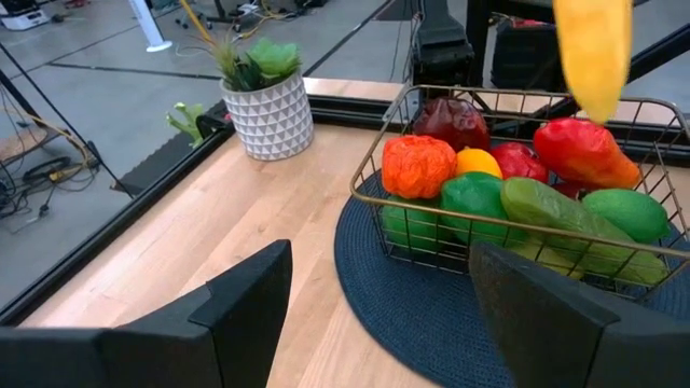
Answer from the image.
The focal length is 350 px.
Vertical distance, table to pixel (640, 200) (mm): 107
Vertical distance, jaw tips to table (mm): 246
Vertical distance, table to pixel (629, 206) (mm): 106
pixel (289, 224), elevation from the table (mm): 0
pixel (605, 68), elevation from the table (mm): 239
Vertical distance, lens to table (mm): 335
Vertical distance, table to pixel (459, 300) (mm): 0
